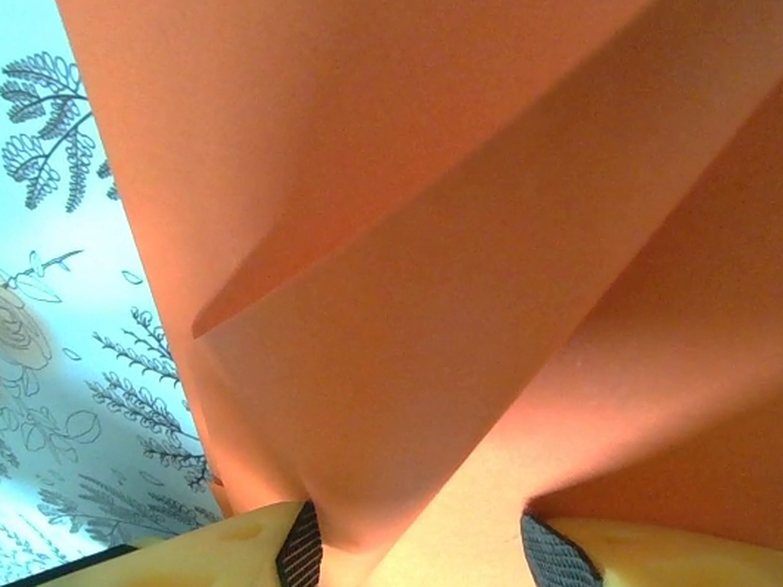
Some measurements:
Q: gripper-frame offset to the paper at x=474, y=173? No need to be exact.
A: 3 mm to the right, 59 mm up and 10 mm back.
